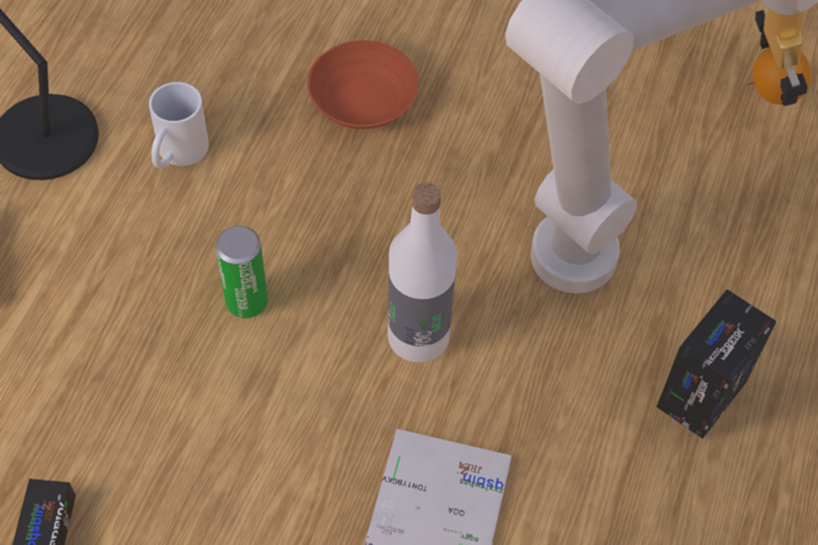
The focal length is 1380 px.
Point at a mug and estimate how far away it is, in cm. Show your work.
Position in the image: (180, 134)
Edges: (172, 82), (181, 165)
Size in the image = sqrt((181 - 172)^2 + (165 - 82)^2) = 83 px
True size: about 10.9 cm
Distance from the camera = focal length * true size / size in the image = 1380 * 10.9 / 83 = 181.2 cm
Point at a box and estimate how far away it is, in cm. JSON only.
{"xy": [715, 363], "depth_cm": 150.9}
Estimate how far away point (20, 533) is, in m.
1.504
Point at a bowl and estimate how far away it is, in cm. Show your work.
Position in the image: (363, 83)
Edges: (308, 84), (418, 84)
Size in the image = 418 - 308 = 110 px
True size: about 15.0 cm
Distance from the camera = focal length * true size / size in the image = 1380 * 15.0 / 110 = 188.2 cm
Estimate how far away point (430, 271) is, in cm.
150.7
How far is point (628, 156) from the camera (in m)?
1.845
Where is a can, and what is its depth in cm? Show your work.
Position in the image: (242, 271)
Edges: (219, 275), (263, 269)
Size in the image = sqrt((263 - 219)^2 + (275 - 269)^2) = 44 px
True size: about 5.2 cm
Distance from the camera = focal length * true size / size in the image = 1380 * 5.2 / 44 = 163.1 cm
